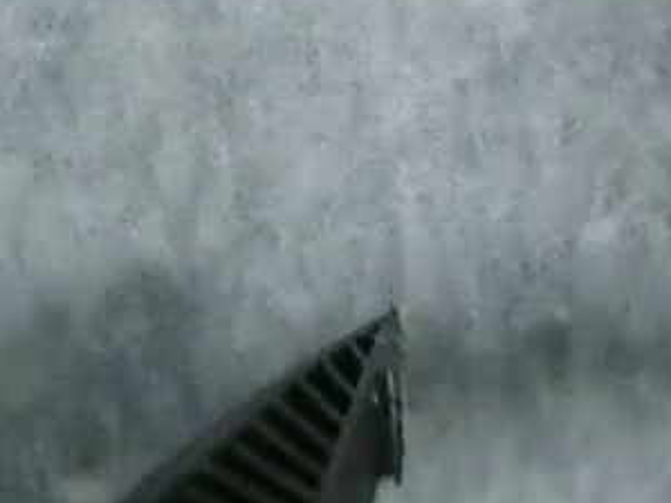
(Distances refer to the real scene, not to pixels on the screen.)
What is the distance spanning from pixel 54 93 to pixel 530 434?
0.334 feet

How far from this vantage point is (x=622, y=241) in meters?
0.180

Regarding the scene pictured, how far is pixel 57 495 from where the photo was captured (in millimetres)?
160

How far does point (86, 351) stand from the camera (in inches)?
6.62

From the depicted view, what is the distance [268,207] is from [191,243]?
1.4cm

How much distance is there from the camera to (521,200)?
182 millimetres

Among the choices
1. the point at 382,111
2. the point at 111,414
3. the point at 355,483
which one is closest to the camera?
the point at 355,483

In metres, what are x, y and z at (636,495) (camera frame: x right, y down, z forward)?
(0.049, 0.040, 0.163)

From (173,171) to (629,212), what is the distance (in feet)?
0.270

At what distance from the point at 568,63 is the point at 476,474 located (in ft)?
0.270

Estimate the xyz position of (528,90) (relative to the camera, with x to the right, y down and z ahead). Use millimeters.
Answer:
(37, -31, 192)

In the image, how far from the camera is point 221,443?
0.359ft

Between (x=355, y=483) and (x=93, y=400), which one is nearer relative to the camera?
(x=355, y=483)

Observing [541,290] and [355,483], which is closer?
[355,483]

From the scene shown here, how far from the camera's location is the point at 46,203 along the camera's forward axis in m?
0.177

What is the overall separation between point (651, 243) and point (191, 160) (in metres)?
0.084

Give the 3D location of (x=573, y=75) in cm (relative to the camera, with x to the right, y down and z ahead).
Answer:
(4.6, -3.4, 19.3)

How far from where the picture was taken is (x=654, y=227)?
182 mm

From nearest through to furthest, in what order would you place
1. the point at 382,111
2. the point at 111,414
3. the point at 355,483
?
the point at 355,483 < the point at 111,414 < the point at 382,111

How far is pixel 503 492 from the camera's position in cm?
16.2

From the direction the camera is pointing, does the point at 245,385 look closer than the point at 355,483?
No

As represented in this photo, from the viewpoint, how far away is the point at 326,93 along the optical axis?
18.9 centimetres

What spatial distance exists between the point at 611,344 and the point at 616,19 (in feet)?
0.228
